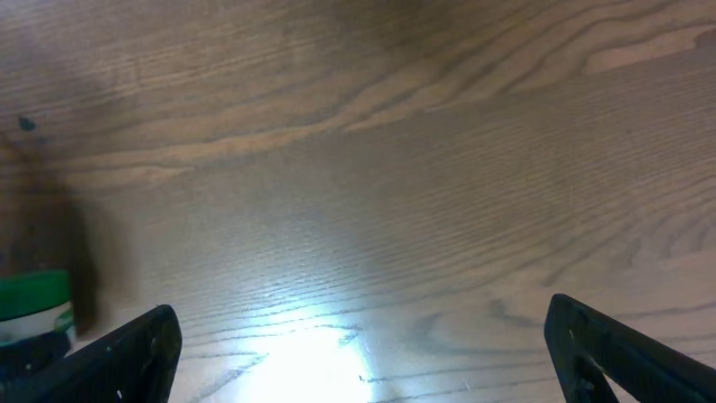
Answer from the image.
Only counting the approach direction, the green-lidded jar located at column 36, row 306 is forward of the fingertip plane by 142 millimeters.
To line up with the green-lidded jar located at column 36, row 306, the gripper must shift left.
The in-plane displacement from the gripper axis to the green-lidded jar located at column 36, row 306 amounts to 244 millimeters to the left and 116 millimeters down.
